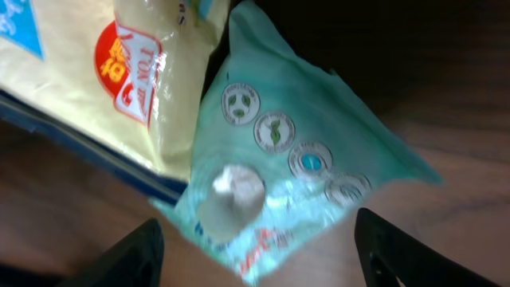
For the fingertips to be even with the teal packet, the arm must advance 9 millimeters.
Measured against the claw, the teal packet lies right.
